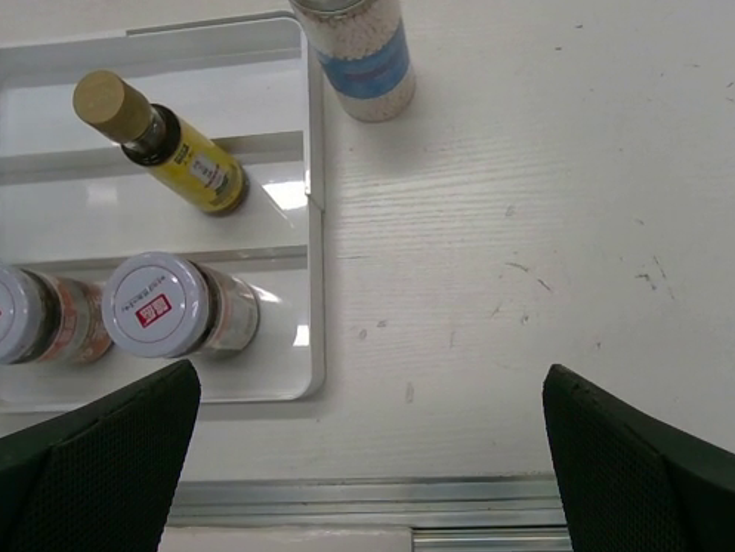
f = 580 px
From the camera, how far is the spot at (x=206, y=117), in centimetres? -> Approximately 45.1 centimetres.
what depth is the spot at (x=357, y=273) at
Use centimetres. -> About 41.7 centimetres from the camera.
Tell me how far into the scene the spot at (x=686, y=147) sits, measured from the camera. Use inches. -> Around 15.3 inches.
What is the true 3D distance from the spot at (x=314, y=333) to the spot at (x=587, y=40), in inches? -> approx 11.1 inches
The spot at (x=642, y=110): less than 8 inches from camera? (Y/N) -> N
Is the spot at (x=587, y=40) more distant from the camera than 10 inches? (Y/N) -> Y
